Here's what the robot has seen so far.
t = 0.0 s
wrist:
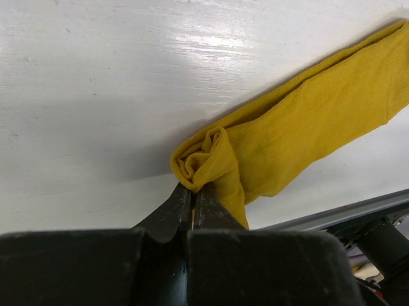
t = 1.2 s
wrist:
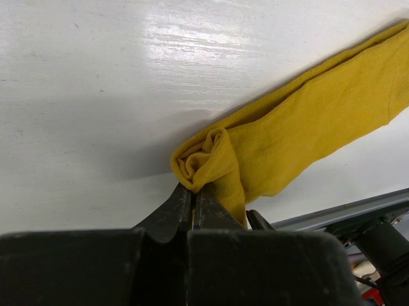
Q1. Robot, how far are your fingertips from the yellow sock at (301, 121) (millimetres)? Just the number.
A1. 77

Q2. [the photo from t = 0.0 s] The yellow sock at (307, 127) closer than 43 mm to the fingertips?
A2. nope

